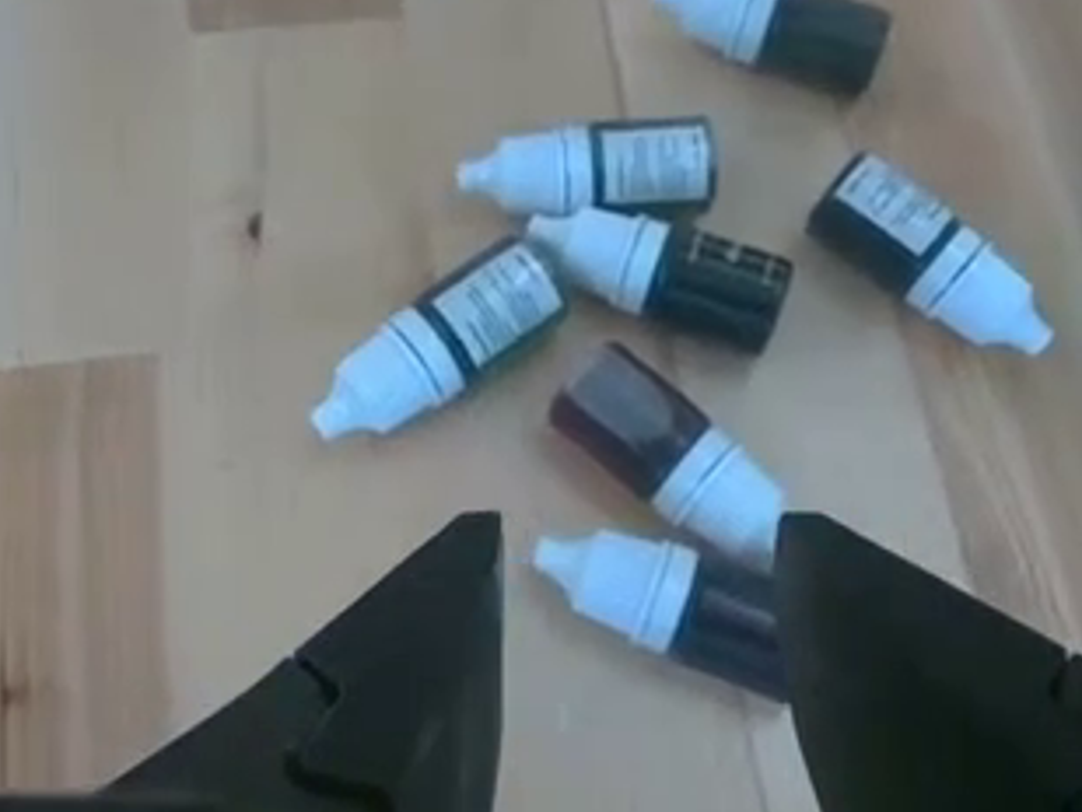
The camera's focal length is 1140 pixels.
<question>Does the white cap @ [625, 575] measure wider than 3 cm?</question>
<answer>no</answer>
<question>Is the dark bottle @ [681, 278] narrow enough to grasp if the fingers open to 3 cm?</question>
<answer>yes</answer>
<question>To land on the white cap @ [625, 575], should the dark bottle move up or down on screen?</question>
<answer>down</answer>
